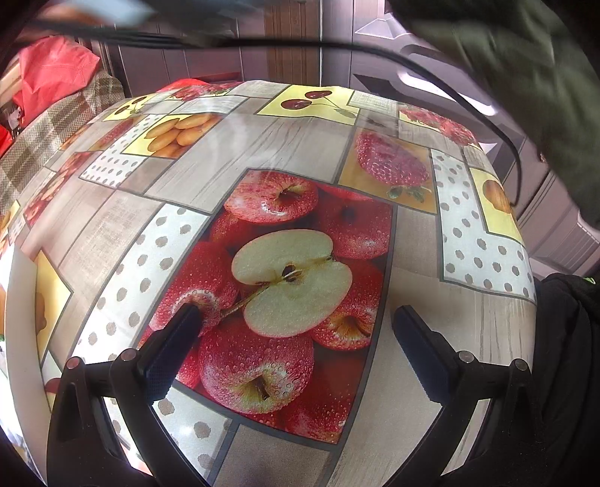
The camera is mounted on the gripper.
Input: Work out how far pixel x=293, y=282 is from the camera's viewpoint. Reply in plain English.
Output: Pixel x=293, y=282 sits about 12.0 centimetres away.
Input: Using depth, how far is pixel x=304, y=337 from pixel x=236, y=57? Reply in plain English.
Output: Straight line: 71.5 centimetres.
Input: camera to pixel x=129, y=259 distance pls
Reply in plain English.
Output: 12.8 centimetres or so.
Input: Give me the range from the camera to pixel x=236, y=57. Reply in plain English.
Output: Maybe 48.1 centimetres.
Input: Relative to pixel x=304, y=337, how far back does pixel x=467, y=159 sit? Reply in plain English.
Output: About 9.3 centimetres.
Input: what depth is pixel x=327, y=166 at
Reply in plain English.
Output: Estimated at 17.5 centimetres.
Input: Pixel x=467, y=159 to pixel x=129, y=259, how far? Reply in plain English.
Output: Somewhere around 33.3 centimetres.
Input: Range to pixel x=280, y=89? Reply in plain English.
Output: About 28.8 centimetres.
